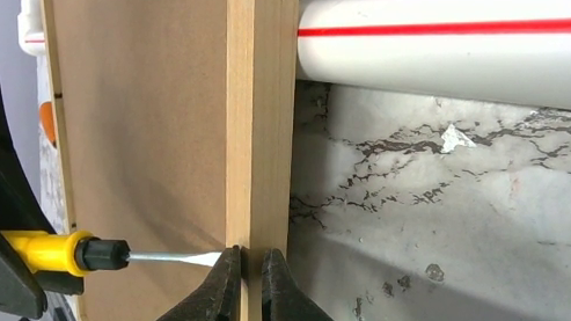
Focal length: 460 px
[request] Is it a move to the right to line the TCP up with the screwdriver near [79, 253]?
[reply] No
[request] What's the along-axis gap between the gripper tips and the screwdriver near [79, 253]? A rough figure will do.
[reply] Around 2 cm to go.
